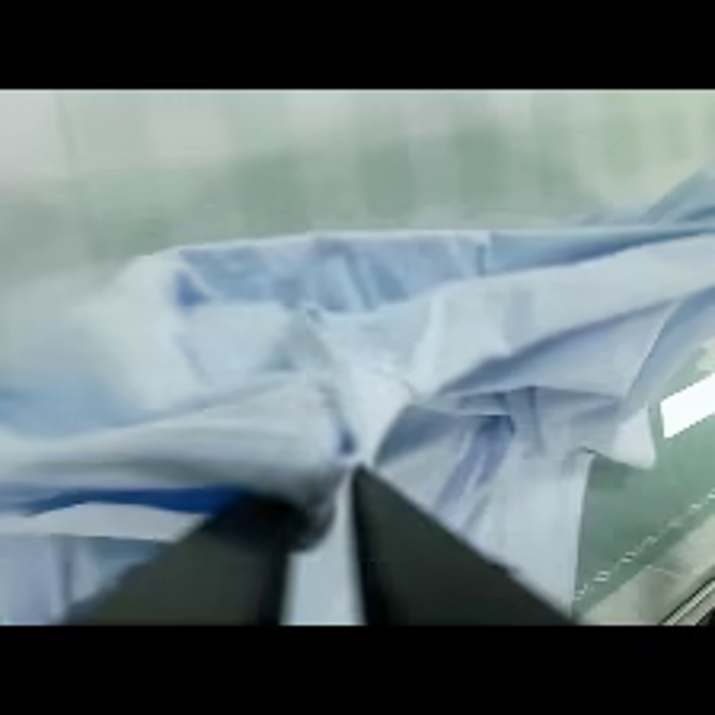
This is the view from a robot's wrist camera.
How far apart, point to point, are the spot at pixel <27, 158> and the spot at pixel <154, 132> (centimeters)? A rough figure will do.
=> 6 cm
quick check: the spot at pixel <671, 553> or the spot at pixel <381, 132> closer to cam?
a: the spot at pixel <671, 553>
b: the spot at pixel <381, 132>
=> b
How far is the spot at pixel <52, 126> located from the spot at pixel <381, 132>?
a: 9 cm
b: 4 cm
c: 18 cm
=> c
